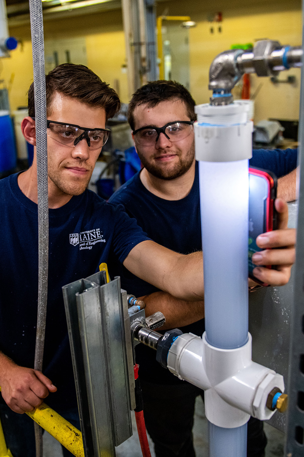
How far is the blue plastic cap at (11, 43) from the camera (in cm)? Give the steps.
Edge pixels: (11, 36), (11, 50)
True span ≈ 11.3 cm
Apparent span = 50 − 36 = 14 px
Focal length ≈ 380 px
Distance from the camera = focal length × true span / apparent span = 380 × 11.3 / 14 = 306.7 cm
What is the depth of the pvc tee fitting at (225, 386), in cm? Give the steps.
Edge pixels: (178, 377), (283, 377)
True span ≈ 15.1 cm
Apparent span = 283 − 178 = 105 px
Distance from the camera = focal length × true span / apparent span = 380 × 15.1 / 105 = 54.6 cm
